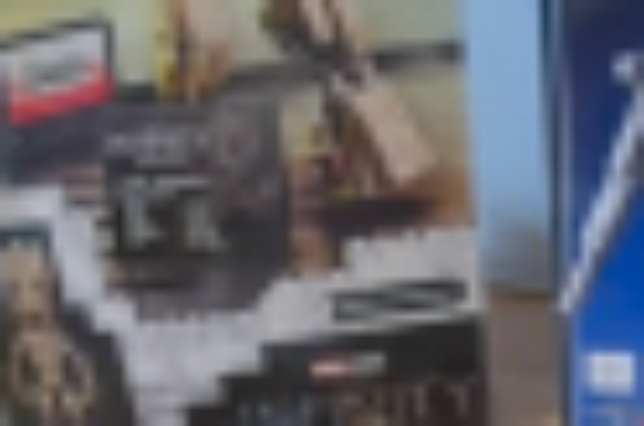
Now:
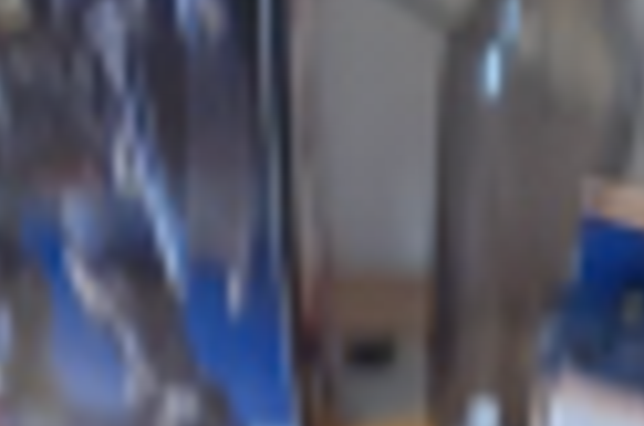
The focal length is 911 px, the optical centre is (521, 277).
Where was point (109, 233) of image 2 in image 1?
out of view
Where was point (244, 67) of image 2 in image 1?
out of view
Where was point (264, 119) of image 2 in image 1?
out of view
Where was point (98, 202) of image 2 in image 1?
out of view
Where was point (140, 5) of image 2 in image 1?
out of view
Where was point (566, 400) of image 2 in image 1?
out of view
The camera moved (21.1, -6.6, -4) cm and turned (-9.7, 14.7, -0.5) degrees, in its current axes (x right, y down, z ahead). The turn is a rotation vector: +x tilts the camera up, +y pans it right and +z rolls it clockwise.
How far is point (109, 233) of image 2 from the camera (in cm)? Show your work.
Same point in image 1: out of view, so can't triangulate
Estimated depth ≈ 29.9 cm
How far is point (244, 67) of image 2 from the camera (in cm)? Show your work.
Same point in image 1: out of view, so can't triangulate
Estimated depth ≈ 26.4 cm
